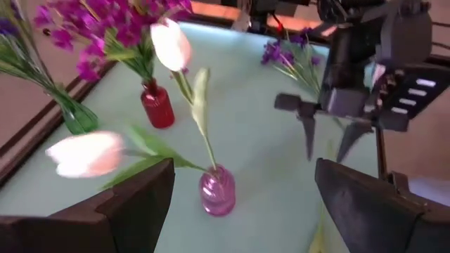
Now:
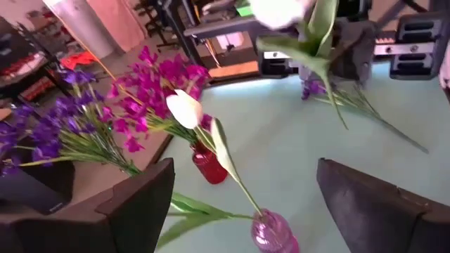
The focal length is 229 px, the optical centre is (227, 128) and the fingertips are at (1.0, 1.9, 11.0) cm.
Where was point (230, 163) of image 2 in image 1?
[202, 117]
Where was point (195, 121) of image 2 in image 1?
[180, 65]
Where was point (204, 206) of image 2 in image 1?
[169, 152]
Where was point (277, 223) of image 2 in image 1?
[227, 180]
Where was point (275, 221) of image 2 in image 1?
[226, 178]
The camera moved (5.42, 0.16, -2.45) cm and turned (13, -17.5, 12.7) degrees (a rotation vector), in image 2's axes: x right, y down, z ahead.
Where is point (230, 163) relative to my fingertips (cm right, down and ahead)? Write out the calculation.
In image 1: (202, 117)
Lens distortion: small
With the camera's turn undone = (202, 117) rotated by (-13, 17.5, -12.7) degrees = (277, 168)
Shift in x = 277 - 230 = 47 px
Pixels from centre = 277 - 227 = 50 px
Depth = (focal length * move right - pixels from centre * move ahead) / shift = (229 * 5.42 - 50 * (-2.45)) / 47 = (1241.18 - (-122.5)) / 47 = 1363.68 / 47 = 29.0 cm
Right of the camera = (x - centre x) * depth / focal length = (230 - 227) * 29.0 / 229 = 0.4 cm
Down from the camera = (y - centre y) * depth / focal length = (163 - 128) * 29.0 / 229 = 4.4 cm
From the fingertips = (right, down, depth) - fingertips = (0.4, 4.4, 29.0) - (1.0, 1.9, 11.0) = (-0.6, 2.5, 18.0) cm
Between the fingers? no
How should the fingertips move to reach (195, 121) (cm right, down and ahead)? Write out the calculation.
In image 1: (180, 65)
Lens distortion: small
With the camera's turn undone = (180, 65) rotated by (-13, 17.5, -12.7) degrees = (244, 123)
Shift in x = 244 - 195 = 49 px
Pixels from centre = 244 - 227 = 17 px
Depth = (focal length * move right - pixels from centre * move ahead) / shift = (229 * 5.42 - 17 * (-2.45)) / 49 = (1241.18 - (-41.65)) / 49 = 1282.83 / 49 = 26.2 cm
Right of the camera = (x - centre x) * depth / focal length = (195 - 227) * 26.2 / 229 = -3.7 cm
Down from the camera = (y - centre y) * depth / focal length = (121 - 128) * 26.2 / 229 = -0.8 cm
From the fingertips = (right, down, depth) - fingertips = (-3.7, -0.8, 26.2) - (1.0, 1.9, 11.0) = (-4.7, -2.7, 15.2) cm
Between the fingers? no
